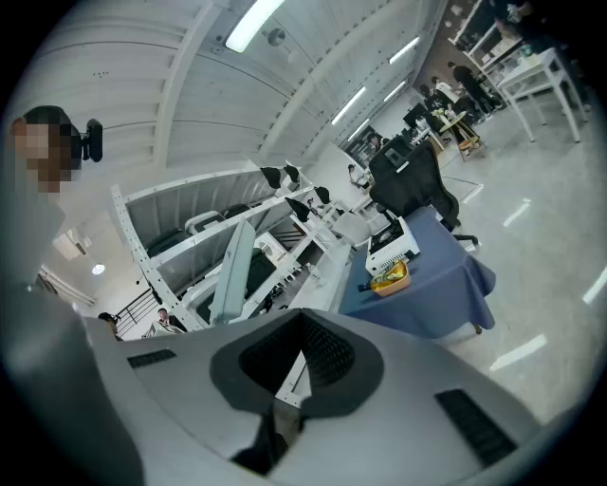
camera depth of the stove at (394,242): 638 mm
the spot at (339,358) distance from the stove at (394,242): 712 mm
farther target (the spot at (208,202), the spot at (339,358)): The spot at (208,202)
